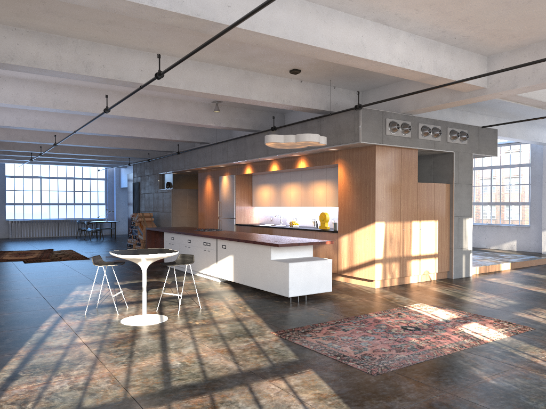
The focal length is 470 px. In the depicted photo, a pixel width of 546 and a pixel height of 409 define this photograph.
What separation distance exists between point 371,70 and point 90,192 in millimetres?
21607

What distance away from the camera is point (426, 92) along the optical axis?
8.56 metres

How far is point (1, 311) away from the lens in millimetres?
7008

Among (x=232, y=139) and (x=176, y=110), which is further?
(x=232, y=139)

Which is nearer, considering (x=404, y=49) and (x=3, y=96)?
(x=404, y=49)

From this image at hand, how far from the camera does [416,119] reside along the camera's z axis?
9.33 m

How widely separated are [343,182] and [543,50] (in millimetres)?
4169

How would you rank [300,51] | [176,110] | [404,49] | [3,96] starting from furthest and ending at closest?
[176,110], [3,96], [404,49], [300,51]

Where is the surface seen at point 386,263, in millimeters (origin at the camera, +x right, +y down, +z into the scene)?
(1802, 934, 9073)

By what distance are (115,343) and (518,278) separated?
841 centimetres

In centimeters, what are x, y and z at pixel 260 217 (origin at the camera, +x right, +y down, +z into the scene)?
(-95, 6, 1380)

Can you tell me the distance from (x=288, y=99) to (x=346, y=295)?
3773 mm

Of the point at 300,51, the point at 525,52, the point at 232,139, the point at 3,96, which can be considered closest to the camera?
the point at 300,51

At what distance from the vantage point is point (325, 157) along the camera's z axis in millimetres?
10090

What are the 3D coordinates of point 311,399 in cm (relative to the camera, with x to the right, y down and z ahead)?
(15, 151, 385)

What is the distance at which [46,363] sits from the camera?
15.5 ft

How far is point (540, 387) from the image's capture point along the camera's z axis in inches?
161

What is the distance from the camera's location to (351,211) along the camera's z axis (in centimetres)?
943

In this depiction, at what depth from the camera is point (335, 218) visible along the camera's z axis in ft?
36.2

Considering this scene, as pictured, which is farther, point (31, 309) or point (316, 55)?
point (31, 309)

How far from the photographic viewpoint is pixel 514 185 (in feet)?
53.5

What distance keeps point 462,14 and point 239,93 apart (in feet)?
12.7

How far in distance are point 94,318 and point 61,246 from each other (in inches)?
502
